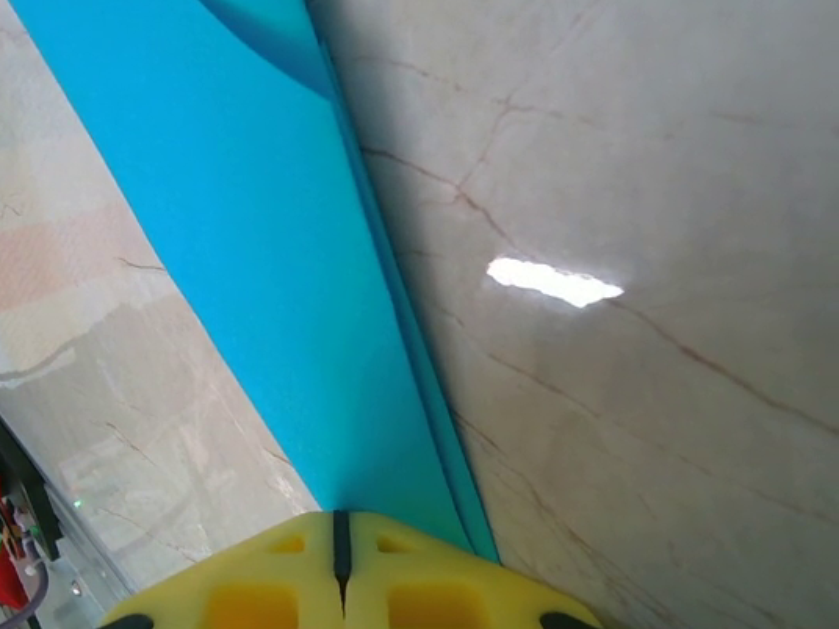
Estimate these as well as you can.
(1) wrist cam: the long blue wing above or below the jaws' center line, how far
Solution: 46 millimetres up in the tool frame.
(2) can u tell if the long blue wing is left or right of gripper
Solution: Left for the long blue wing.
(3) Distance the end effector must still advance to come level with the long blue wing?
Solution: Roughly 9 millimetres.
